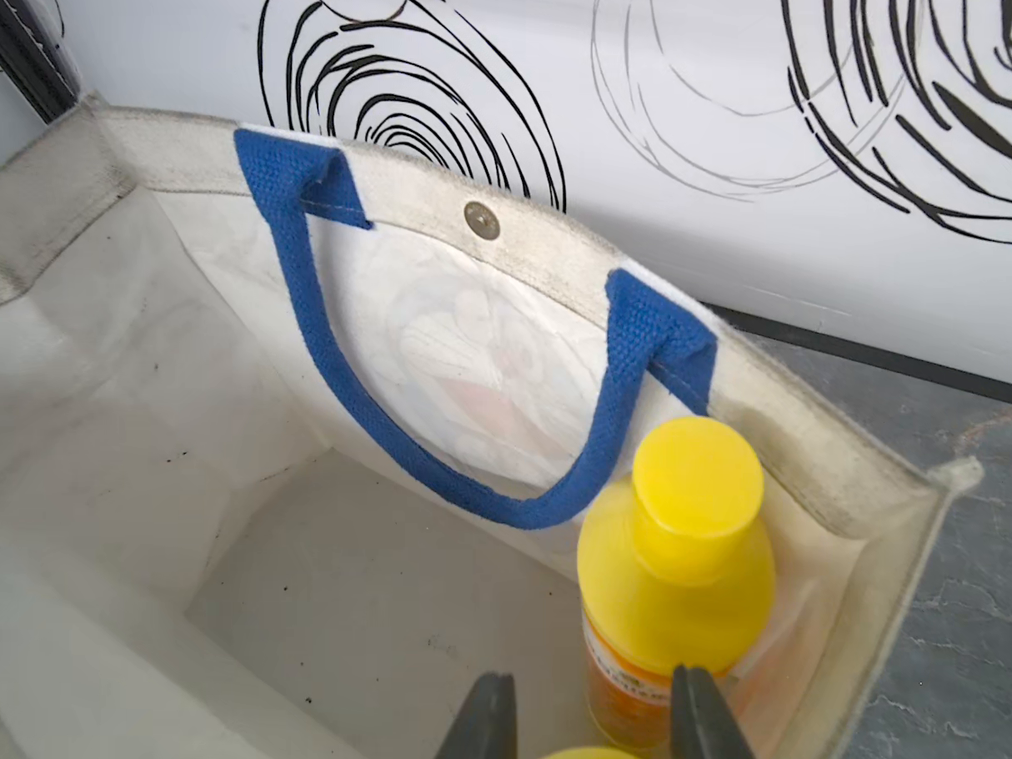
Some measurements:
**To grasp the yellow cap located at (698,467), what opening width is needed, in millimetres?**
26 mm

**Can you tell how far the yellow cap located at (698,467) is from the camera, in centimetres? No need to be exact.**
12 cm

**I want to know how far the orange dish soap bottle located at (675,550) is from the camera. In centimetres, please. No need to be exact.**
12 cm

